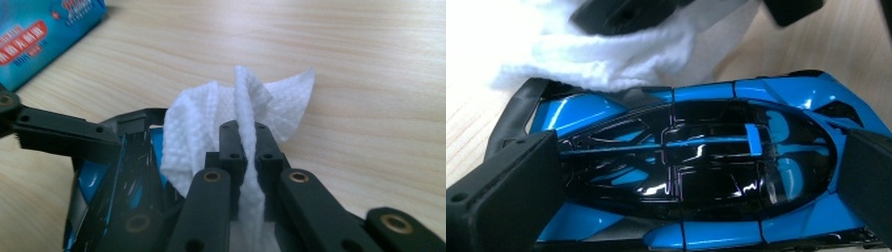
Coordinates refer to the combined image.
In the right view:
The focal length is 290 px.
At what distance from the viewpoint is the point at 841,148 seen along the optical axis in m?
0.085

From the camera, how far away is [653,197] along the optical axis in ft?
0.277

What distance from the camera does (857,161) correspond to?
75 millimetres

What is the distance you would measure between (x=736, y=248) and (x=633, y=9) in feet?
0.285

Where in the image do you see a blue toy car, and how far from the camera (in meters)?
[689, 167], 0.085 meters

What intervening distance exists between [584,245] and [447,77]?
0.138 meters

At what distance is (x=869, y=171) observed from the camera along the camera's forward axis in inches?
2.78

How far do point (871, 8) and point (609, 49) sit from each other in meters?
0.161

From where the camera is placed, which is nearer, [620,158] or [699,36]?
[620,158]

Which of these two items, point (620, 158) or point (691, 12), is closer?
point (620, 158)

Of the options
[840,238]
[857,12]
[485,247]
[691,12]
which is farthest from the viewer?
[857,12]

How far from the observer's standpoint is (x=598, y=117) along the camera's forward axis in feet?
0.319

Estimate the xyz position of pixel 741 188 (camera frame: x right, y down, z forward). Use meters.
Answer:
(0.022, 0.019, 0.085)

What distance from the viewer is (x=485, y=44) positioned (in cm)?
16.8

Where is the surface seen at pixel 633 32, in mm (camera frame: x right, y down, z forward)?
(-13, -35, 107)

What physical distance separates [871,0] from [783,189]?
15.6 centimetres

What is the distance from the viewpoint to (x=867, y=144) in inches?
2.81

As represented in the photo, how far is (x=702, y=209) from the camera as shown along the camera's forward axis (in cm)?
8.7
